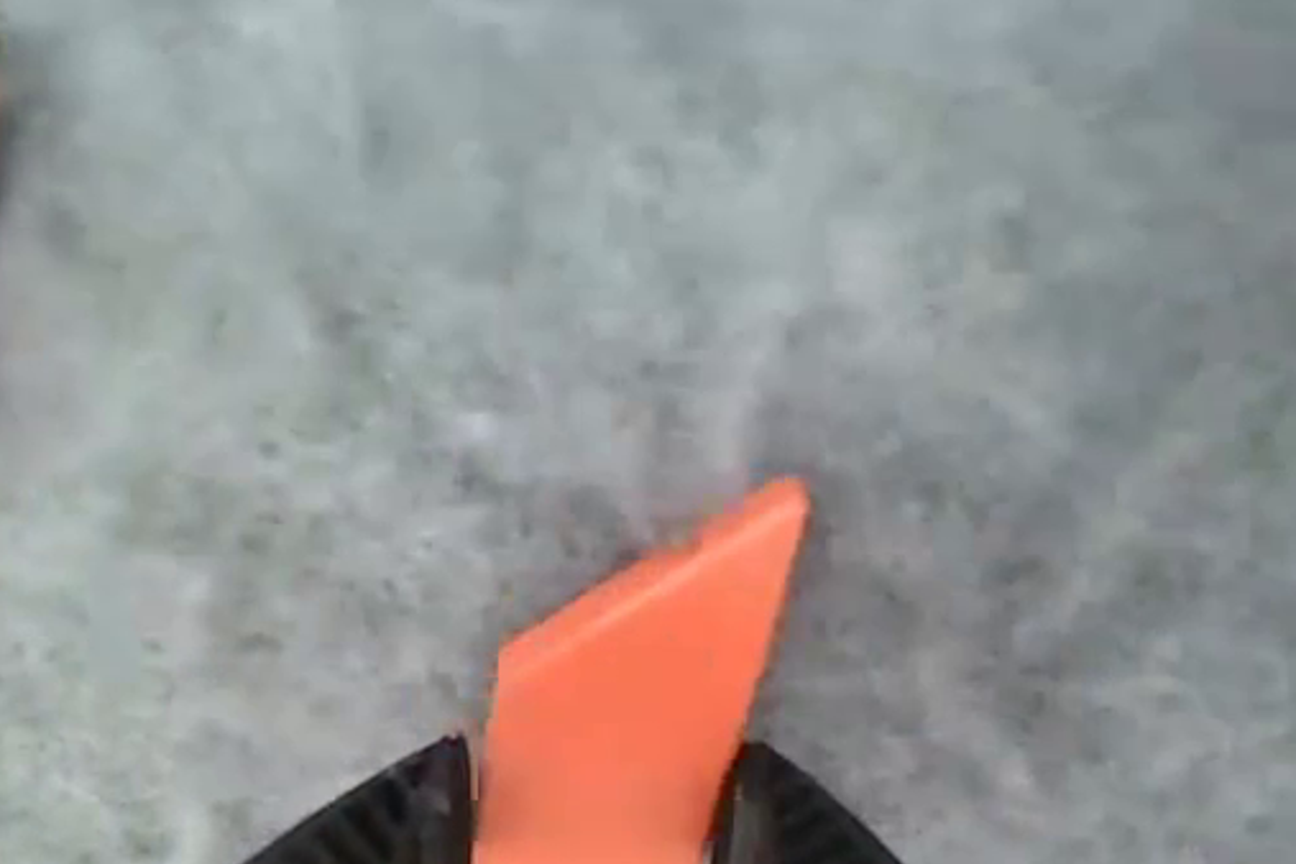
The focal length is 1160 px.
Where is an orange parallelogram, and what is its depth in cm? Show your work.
Pixel: (648, 655)
Edges: (485, 721), (721, 788)
Span in the image = √((721 - 485)² + (788 - 721)²) = 245 px
Actual span ≈ 2.5 cm
Distance from the camera = focal length × actual span / span in the image = 1160 × 2.5 / 245 = 11.8 cm
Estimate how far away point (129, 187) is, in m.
0.10
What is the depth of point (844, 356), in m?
0.11
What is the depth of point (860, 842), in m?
0.10
